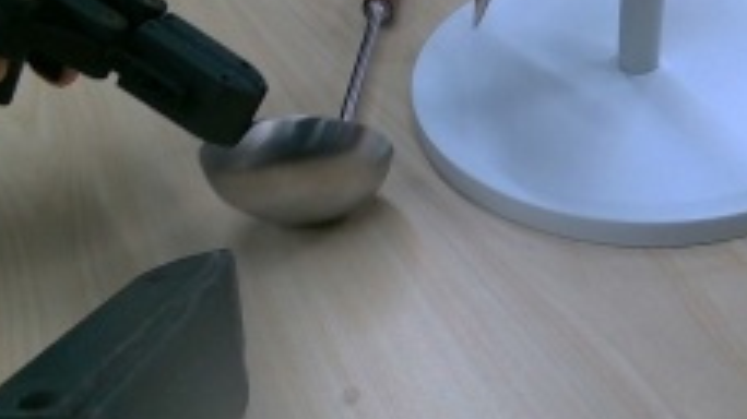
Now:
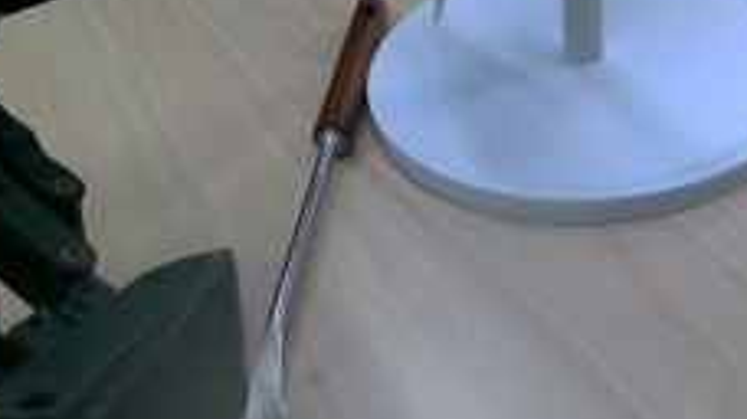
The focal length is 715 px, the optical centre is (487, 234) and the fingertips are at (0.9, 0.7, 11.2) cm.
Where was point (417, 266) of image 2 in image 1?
[460, 283]
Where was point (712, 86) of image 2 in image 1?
out of view
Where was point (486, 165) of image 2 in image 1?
[534, 179]
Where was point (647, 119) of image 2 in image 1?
[703, 138]
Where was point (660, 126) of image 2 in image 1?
[717, 146]
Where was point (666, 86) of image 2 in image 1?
[725, 104]
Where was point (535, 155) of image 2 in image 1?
[586, 172]
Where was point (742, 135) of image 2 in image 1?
out of view
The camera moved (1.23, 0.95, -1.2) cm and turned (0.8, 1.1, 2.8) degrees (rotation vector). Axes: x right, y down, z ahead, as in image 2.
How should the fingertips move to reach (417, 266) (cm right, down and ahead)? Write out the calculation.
Same point in image 1: (460, 283)
Lens distortion: small
With the camera's turn undone = (460, 283) rotated by (-0.8, -1.1, -2.8) degrees = (449, 295)
Shift in x = 449 - 417 = 32 px
Pixels from centre = 449 - 487 = -38 px
Depth = (focal length * move right - pixels from centre * move ahead) / shift = (715 * 1.23 - (-38) * (-1.2)) / 32 = (879.45 - 45.6) / 32 = 833.85 / 32 = 26.1 cm
Right of the camera = (x - centre x) * depth / focal length = (417 - 487) * 26.1 / 715 = -2.6 cm
Down from the camera = (y - centre y) * depth / focal length = (266 - 234) * 26.1 / 715 = 1.2 cm
From the fingertips = (right, down, depth) - fingertips = (-2.6, 1.2, 26.1) - (0.9, 0.7, 11.2) = (-3.5, 0.5, 14.9) cm
If I closed now, would that point be between the fingertips? no
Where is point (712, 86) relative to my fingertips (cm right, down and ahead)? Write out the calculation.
Same point in image 1: out of view, so can't triangulate
Estimated depth: about 30.9 cm
Right of the camera = (x - centre x) * depth / focal length = (712 - 487) * 30.9 / 715 = 9.7 cm
Down from the camera = (y - centre y) * depth / focal length = (86 - 234) * 30.9 / 715 = -6.4 cm
From the fingertips = (right, down, depth) - fingertips = (9.7, -6.4, 30.9) - (0.9, 0.7, 11.2) = (8.8, -7.1, 19.7) cm
If I closed now, would that point be between the fingertips? no
